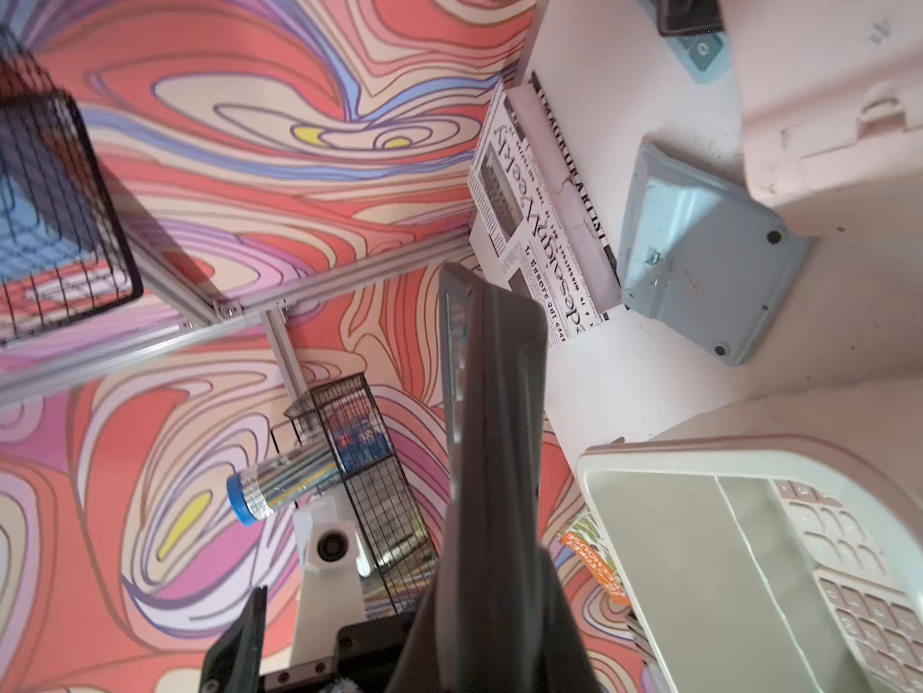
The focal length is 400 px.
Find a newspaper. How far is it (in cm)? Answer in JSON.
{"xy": [507, 189], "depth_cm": 47.6}
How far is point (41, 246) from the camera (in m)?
0.189
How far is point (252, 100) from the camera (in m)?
0.385
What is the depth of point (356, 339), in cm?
72.6
